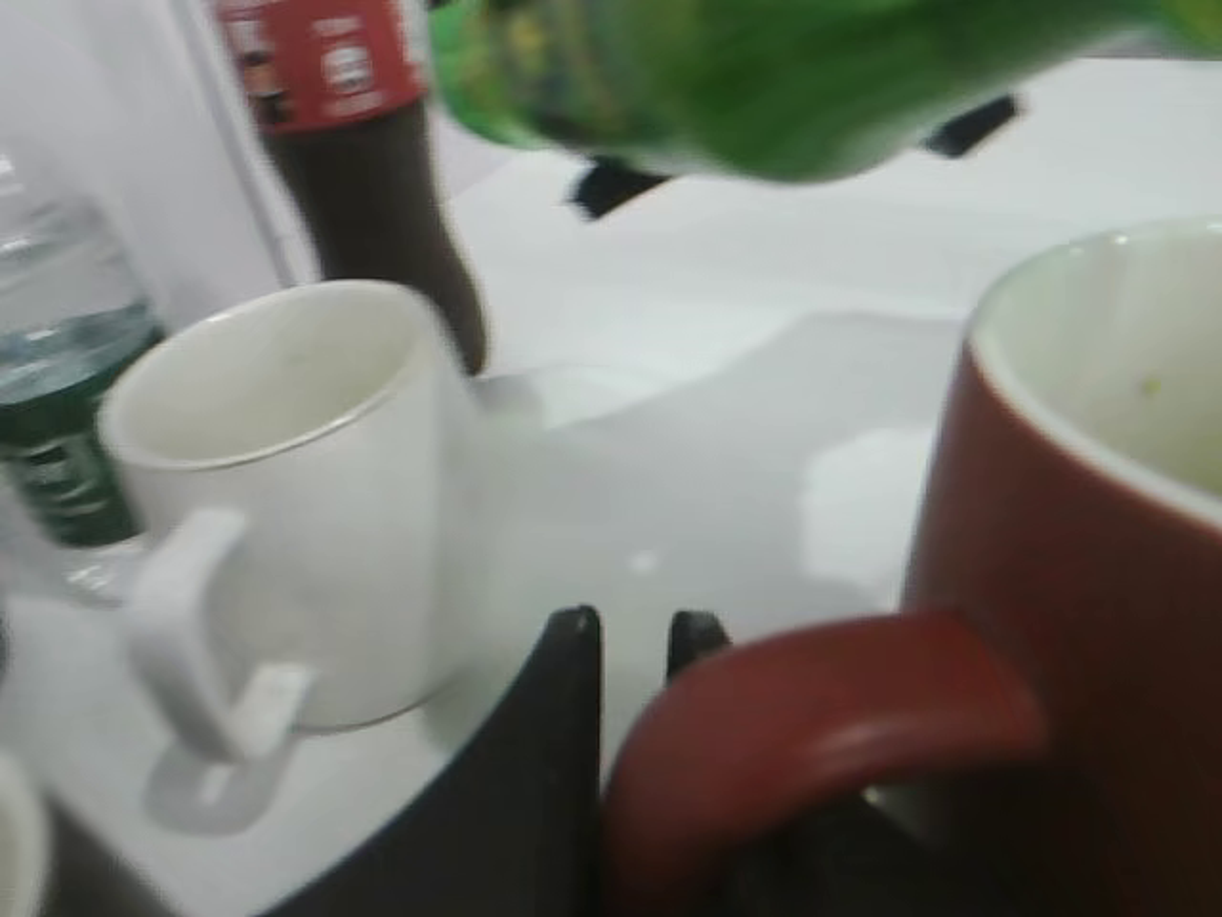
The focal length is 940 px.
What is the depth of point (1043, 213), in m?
0.393
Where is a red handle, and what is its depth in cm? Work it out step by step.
Pixel: (821, 717)
Endpoints: (603, 822), (1000, 652)
Apparent span = sqrt((1000 - 603)**2 + (822 - 652)**2) = 432 px
Actual span ~ 3.4 cm
Depth = focal length * actual span / apparent span = 940 * 3.4 / 432 = 7.4 cm
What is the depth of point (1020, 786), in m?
0.072
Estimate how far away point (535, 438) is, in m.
0.323
